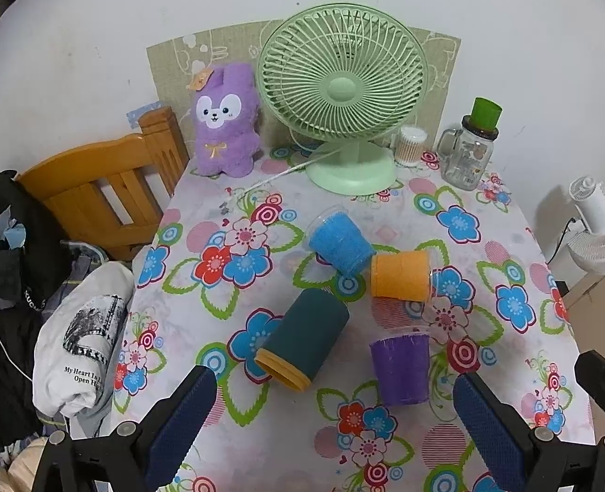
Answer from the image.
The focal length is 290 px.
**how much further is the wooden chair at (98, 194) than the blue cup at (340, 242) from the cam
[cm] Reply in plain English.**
The range offset of the wooden chair at (98, 194) beyond the blue cup at (340, 242) is 29.9 cm.

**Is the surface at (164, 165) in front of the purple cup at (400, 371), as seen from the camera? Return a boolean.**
False

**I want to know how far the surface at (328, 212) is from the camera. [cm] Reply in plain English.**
The distance from the camera to the surface at (328, 212) comes out to 48.5 cm.

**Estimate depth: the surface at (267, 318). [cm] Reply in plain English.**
The camera is separated from the surface at (267, 318) by 36.7 cm.

